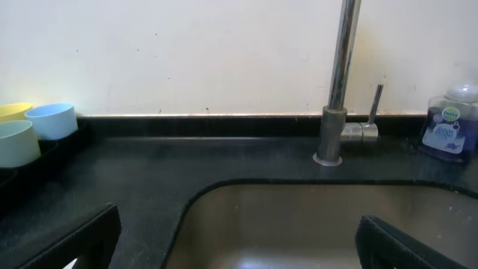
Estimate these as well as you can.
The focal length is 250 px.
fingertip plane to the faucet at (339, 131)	292 mm
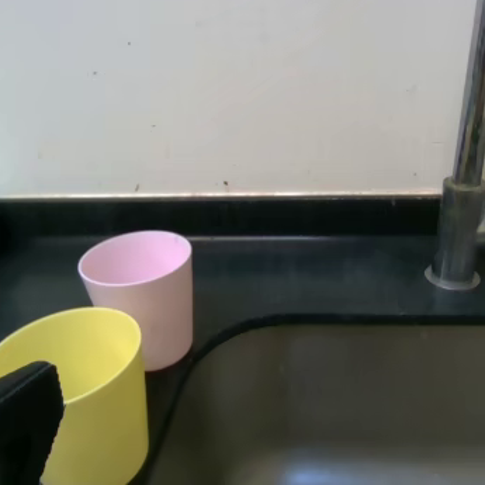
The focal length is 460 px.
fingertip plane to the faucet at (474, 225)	292 mm
